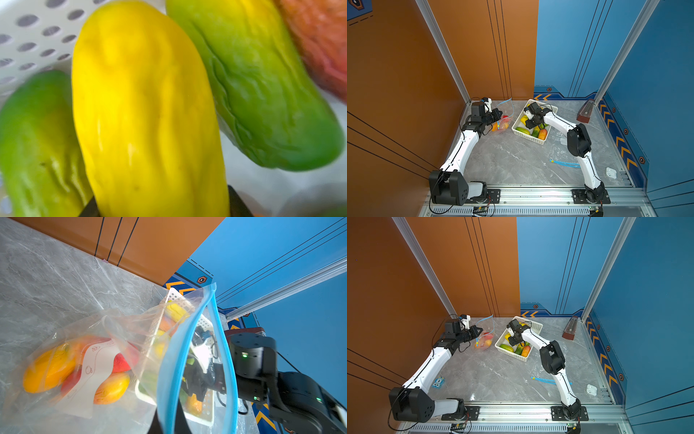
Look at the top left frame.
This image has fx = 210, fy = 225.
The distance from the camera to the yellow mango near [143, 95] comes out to 6.3 cm.
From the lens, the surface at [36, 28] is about 9.0 cm away.
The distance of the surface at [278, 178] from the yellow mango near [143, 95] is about 12.5 cm.
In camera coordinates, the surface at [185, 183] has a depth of 6.7 cm.
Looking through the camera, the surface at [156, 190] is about 6.5 cm away.
